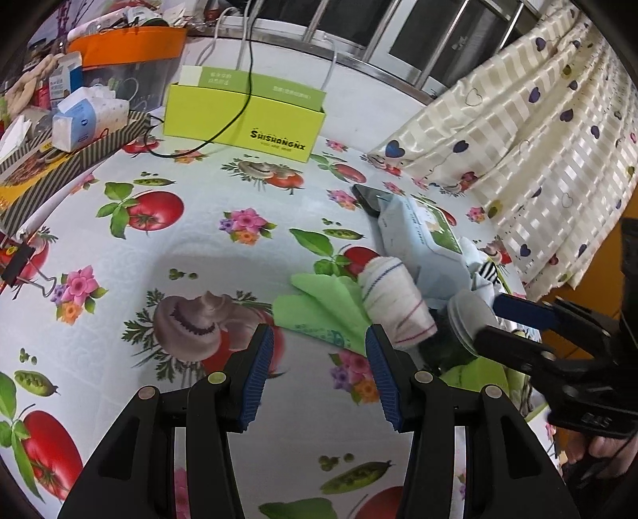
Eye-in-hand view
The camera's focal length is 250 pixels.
(1) How much distance separates the camera from the folded green cloth at pixel 323,311? Use a full sentence.
Solution: From the lens, the folded green cloth at pixel 323,311 is about 0.198 m away.
(2) Hey, which is nearer the camera, the phone at pixel 369,198 or pixel 189,233? Use a full sentence.
Solution: Comparing the phone at pixel 369,198 with pixel 189,233, the nearer to the camera is pixel 189,233.
(3) Which one is farther, camera-wise: the rolled white towel at pixel 395,304 or the lime box at pixel 243,124? Use a full sentence.
Solution: Of the rolled white towel at pixel 395,304 and the lime box at pixel 243,124, the one with the larger depth is the lime box.
(4) Give me the depth of pixel 508,322. Use a full sentence.
Solution: By my estimate, pixel 508,322 is 0.236 m from the camera.
(5) How far does pixel 417,177 lie from the point of view of this shot? Use a full sentence.
Solution: Relative to the camera, pixel 417,177 sits at a depth of 0.589 m.
(6) Can you see whether pixel 195,334 or pixel 384,72 is farther from the camera? Use a full sentence.
Solution: Given pixel 195,334 and pixel 384,72, the farther one from the lens is pixel 384,72.
(7) how far away is pixel 180,267 from the camera in this shot
Use a full sentence.
Solution: Along the camera's viewing axis, pixel 180,267 is 0.183 m out.
(8) please estimate depth for pixel 292,417
Use a full sentence.
Solution: Along the camera's viewing axis, pixel 292,417 is 0.140 m out.
